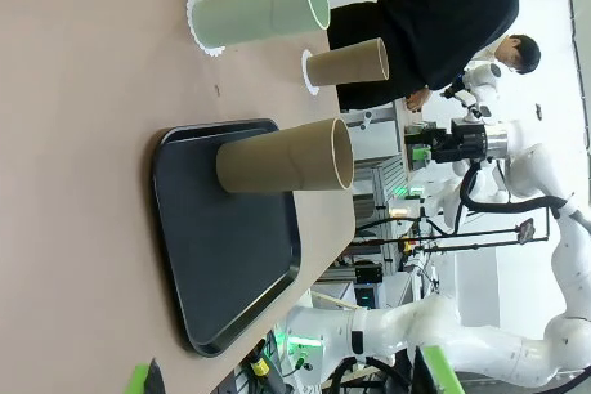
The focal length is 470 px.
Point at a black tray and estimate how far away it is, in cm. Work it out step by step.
Location: (229, 243)
Opposite edges: (206, 125), (249, 323)
Size in the image = sqrt((249 - 206)^2 + (323 - 125)^2) = 203 px
Physical size ≈ 26.3 cm
Depth = focal length * physical size / size in the image = 470 * 26.3 / 203 = 60.9 cm
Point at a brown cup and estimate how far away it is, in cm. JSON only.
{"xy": [304, 157], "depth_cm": 52.0}
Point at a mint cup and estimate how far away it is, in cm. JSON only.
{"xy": [287, 1], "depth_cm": 49.7}
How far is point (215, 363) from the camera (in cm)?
53.5
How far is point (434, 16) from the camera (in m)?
1.294
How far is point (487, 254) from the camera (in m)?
2.537
